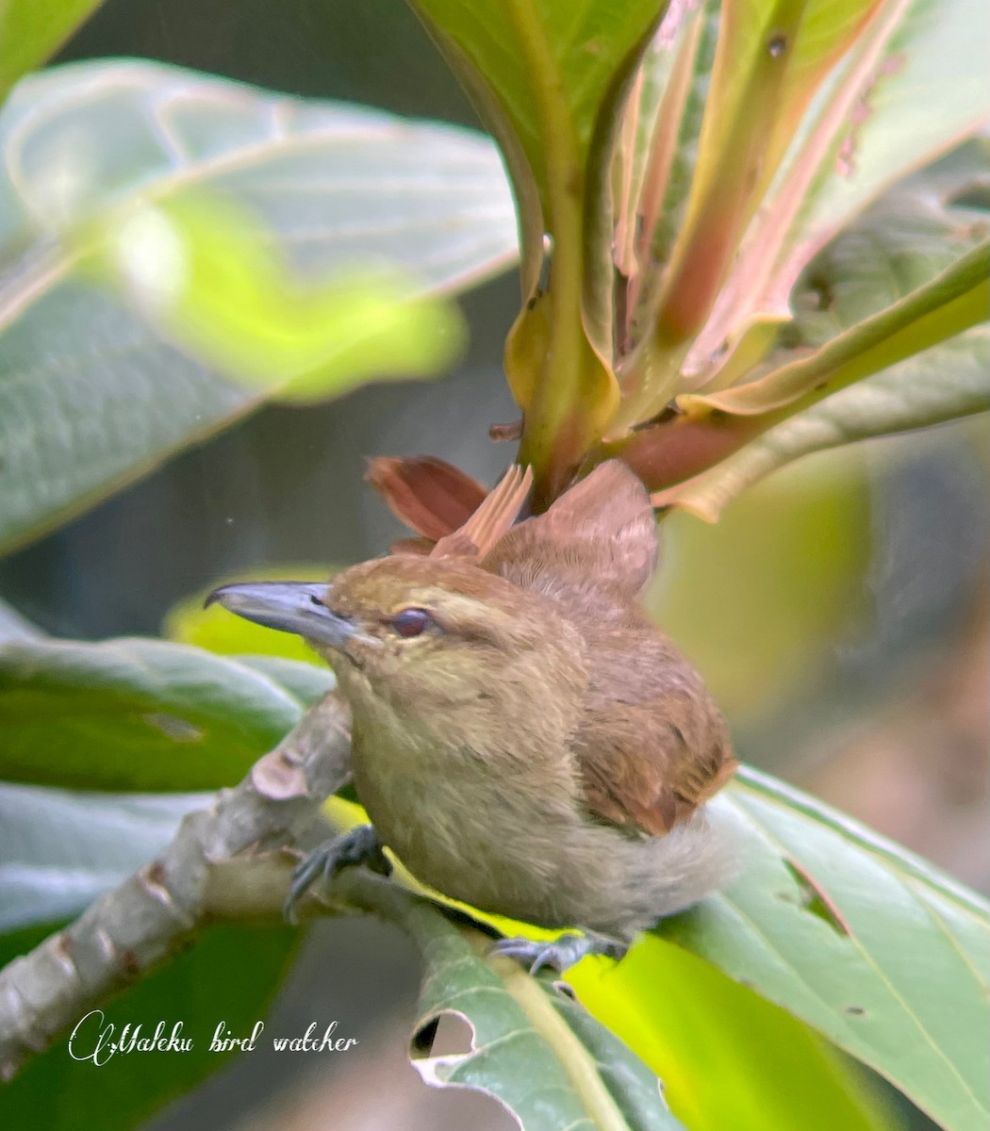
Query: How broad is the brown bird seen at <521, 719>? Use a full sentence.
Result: The width across the brown bird seen at <521, 719> works out to 57mm.
